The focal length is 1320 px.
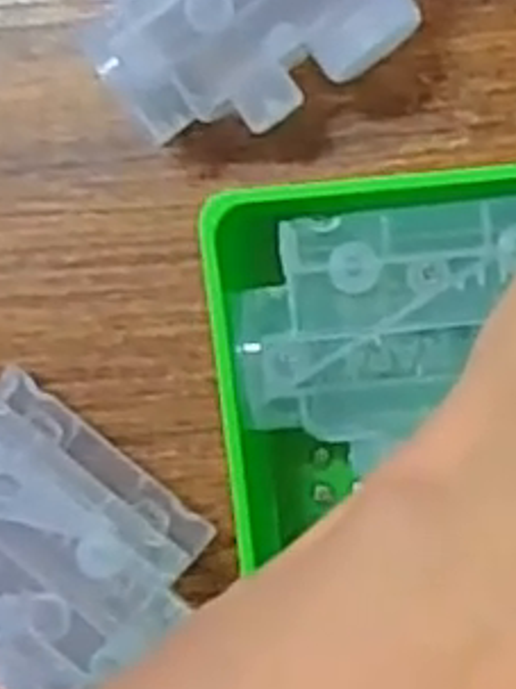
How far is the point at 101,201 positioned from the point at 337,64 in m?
0.055

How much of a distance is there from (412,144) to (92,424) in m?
0.082

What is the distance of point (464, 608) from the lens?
0.582 ft

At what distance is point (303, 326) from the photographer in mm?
217

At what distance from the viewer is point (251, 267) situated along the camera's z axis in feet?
0.723

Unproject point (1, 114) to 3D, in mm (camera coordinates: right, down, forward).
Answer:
(-49, -45, 261)

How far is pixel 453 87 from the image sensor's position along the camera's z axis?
0.249 m

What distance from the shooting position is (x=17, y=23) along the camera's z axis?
260 mm

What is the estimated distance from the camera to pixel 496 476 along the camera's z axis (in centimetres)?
18.0

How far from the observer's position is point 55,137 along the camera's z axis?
0.851ft

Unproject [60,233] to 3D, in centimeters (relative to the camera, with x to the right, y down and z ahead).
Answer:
(-3.8, -2.2, 26.0)

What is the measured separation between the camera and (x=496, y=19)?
0.248 meters

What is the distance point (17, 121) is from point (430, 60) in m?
0.081

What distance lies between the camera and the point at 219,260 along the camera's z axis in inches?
8.53

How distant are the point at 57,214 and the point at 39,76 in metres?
0.027

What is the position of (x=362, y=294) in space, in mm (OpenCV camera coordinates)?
(17, -8, 213)
